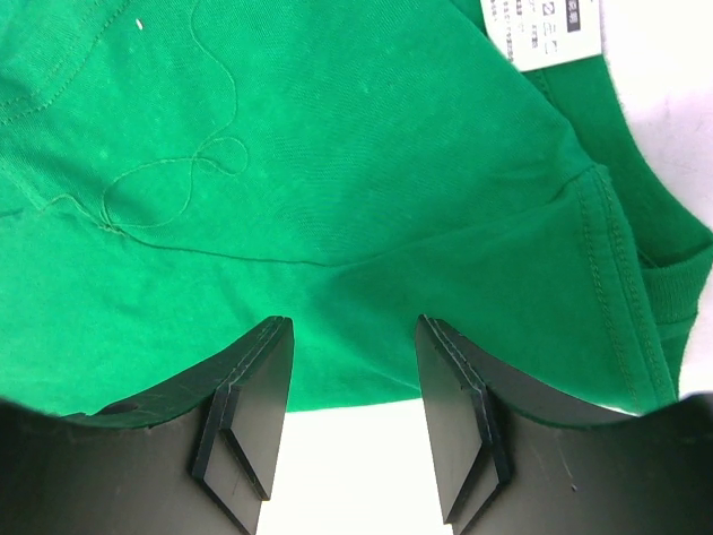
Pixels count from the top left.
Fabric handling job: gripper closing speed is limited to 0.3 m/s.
Q1. So how far is the white care label at (x=544, y=23) from the hem at (x=357, y=370) in inches?
A1. 5.4

Q2. Which of the hem at (x=357, y=370) and the surface at (x=677, y=160) is at the greater distance from the camera?
A2. hem at (x=357, y=370)

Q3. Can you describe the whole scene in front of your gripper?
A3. A bright green garment lies with some folds on a white surface, with a loose thread looping across it. A white label with dark printing shows near the top right. My two dark gripper fingers are at the bottom of the view, open on either side of the fabric's lower edge.

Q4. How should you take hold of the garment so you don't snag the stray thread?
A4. Pinch a fabric edge away from it

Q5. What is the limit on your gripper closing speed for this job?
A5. My gripper closing speed is limited to 0.3 m/s.

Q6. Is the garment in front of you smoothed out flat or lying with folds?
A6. Lying with folds

Q7. What's the spatial distance between the surface at (x=409, y=234) and the surface at (x=190, y=519) in inches?
A7. 4.5

